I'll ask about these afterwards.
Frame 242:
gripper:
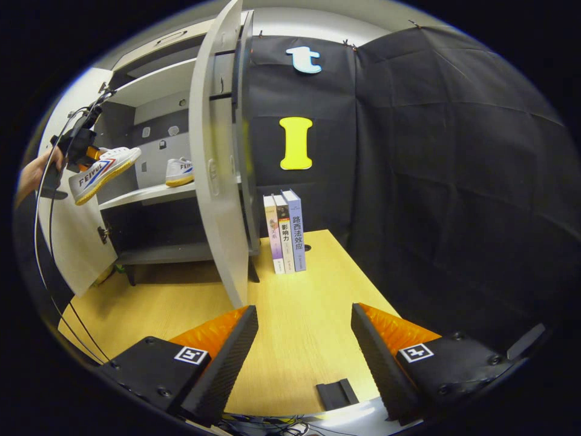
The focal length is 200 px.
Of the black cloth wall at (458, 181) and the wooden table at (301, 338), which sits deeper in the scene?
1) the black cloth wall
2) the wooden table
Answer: 1
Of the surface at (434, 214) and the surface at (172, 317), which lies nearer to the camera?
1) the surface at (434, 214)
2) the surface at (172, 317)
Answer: 2
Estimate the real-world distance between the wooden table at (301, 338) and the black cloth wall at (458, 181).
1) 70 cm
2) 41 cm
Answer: 1
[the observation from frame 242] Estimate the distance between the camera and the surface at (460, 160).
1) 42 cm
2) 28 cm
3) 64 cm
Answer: 1
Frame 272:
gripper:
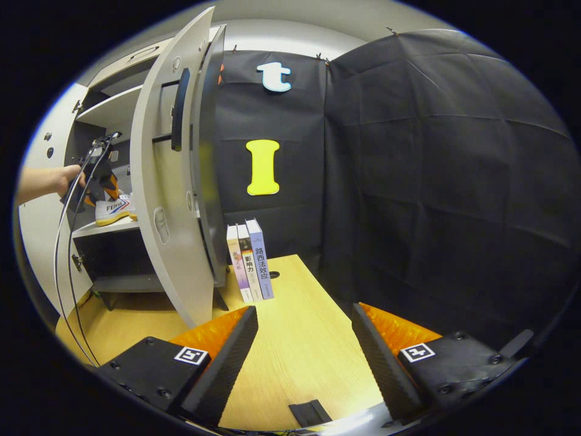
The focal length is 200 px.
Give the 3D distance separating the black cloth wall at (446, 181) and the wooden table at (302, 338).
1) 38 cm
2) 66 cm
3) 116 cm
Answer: 2
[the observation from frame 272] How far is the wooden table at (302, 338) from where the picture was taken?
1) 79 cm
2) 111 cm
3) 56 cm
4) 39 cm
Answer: 4
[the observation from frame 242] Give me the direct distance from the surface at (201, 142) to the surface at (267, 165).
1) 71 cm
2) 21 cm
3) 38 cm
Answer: 1
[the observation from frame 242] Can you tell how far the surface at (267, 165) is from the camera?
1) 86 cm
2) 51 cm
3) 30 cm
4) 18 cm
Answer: 1
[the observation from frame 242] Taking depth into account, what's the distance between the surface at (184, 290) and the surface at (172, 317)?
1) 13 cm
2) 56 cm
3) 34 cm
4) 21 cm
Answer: 1
